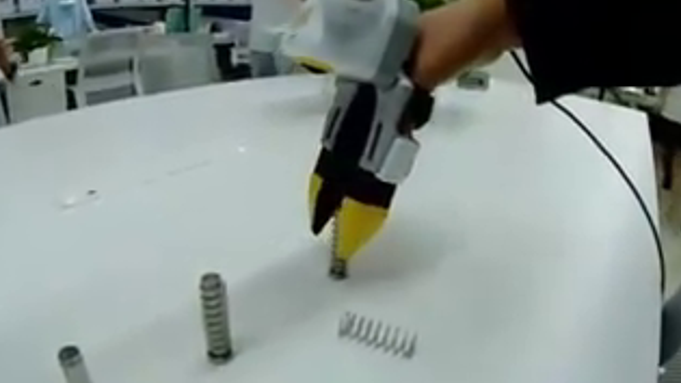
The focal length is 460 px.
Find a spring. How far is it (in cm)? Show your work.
Location: (381, 336)
Opposite edges: (340, 322), (416, 348)
Apparent size = sqrt((416 - 340)^2 + (348 - 322)^2) = 80 px
Actual size ≈ 5.3 cm
Distance = focal length * actual size / apparent size = 460 * 5.3 / 80 = 30.5 cm
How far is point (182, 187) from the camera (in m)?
0.524
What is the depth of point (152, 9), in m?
4.798
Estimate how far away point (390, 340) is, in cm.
29.0
